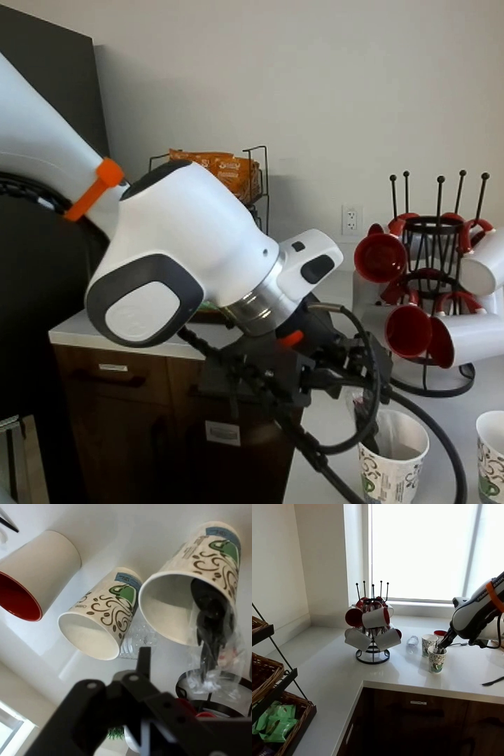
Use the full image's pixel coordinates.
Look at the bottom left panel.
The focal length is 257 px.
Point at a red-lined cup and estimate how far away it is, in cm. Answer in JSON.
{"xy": [33, 574], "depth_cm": 31.3}
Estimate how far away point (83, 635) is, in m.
0.358
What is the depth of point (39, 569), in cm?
32.2
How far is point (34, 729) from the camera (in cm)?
99.3
